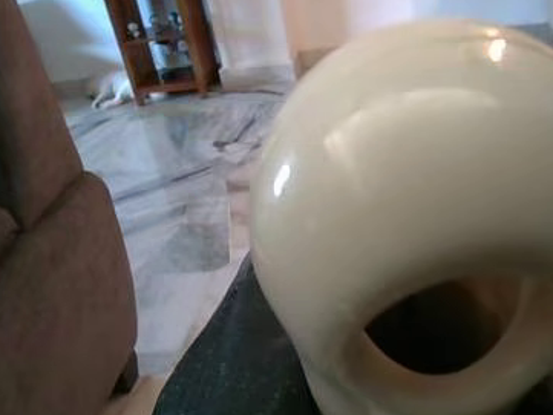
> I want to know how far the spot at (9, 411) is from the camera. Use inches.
around 32.7 inches
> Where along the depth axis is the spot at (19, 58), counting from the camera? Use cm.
around 90.2 centimeters
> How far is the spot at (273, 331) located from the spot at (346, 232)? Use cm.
around 1.6 centimeters
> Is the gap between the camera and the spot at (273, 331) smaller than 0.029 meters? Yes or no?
no
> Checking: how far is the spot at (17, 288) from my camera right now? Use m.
around 0.849 meters
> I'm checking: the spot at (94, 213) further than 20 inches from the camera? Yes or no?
yes
